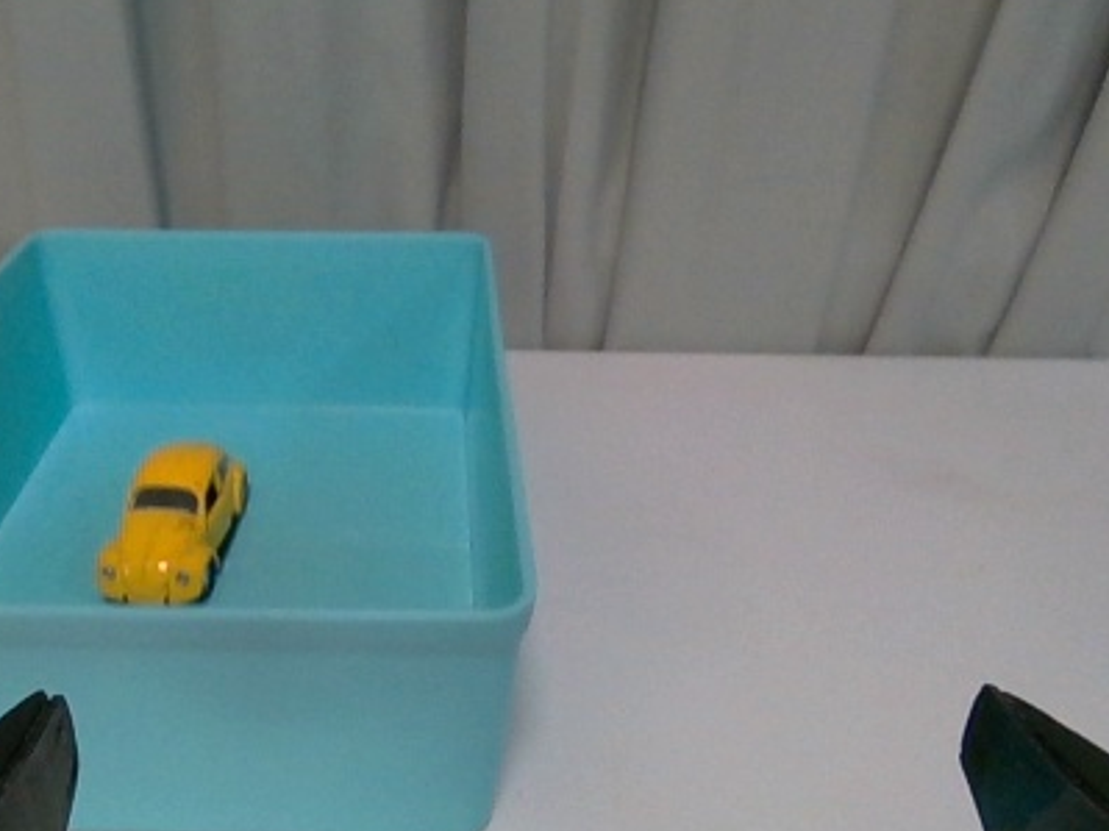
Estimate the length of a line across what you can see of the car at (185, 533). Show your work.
Real size: about 4.5 cm
Edge pixels: (125, 508), (222, 549)
Size in pixels = sqrt((222 - 125)^2 + (549 - 508)^2) = 105 px
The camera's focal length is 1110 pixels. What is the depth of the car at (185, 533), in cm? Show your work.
Depth = focal length * real size / size in pixels = 1110 * 4.5 / 105 = 47.6 cm
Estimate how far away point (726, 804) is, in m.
0.410
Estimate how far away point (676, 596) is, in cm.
51.7
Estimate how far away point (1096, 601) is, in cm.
52.0
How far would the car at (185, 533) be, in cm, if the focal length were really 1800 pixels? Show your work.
Depth = focal length * real size / size in pixels = 1800 * 4.5 / 105 = 77.1 cm
